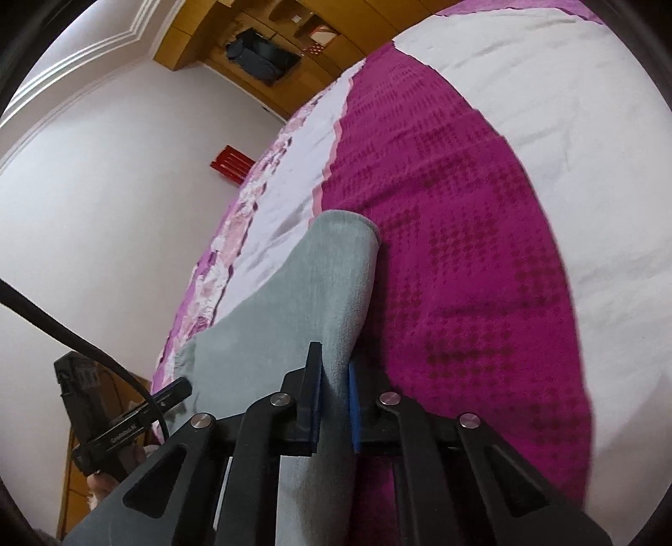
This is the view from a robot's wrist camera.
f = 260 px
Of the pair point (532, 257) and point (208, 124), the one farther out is point (208, 124).
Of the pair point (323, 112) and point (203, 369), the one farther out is point (323, 112).
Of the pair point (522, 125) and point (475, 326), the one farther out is point (522, 125).
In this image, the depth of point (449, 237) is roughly 12 cm.
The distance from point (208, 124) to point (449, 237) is 285 cm.
